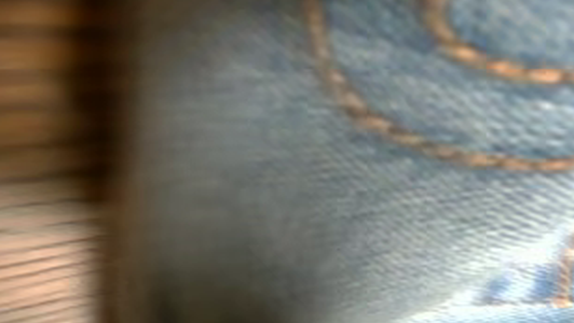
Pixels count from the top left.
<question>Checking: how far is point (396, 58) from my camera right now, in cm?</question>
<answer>8 cm</answer>
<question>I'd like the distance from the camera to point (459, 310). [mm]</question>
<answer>135 mm</answer>
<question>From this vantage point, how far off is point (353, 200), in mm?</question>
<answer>94 mm</answer>
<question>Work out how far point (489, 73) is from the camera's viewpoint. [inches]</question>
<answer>3 in</answer>
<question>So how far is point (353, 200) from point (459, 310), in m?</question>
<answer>0.06 m</answer>
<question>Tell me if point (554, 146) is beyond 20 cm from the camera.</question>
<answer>no</answer>
